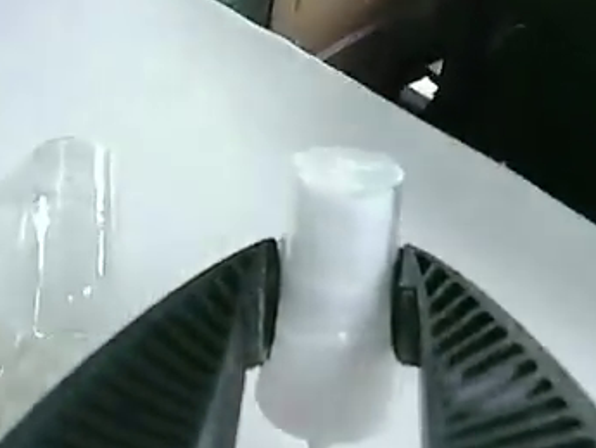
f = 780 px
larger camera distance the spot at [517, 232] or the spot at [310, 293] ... the spot at [517, 232]
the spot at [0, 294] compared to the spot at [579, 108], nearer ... the spot at [0, 294]
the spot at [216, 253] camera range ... 14.2 inches
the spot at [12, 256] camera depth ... 13.5 inches
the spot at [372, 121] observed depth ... 17.7 inches
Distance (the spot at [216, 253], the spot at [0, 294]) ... 3.5 inches
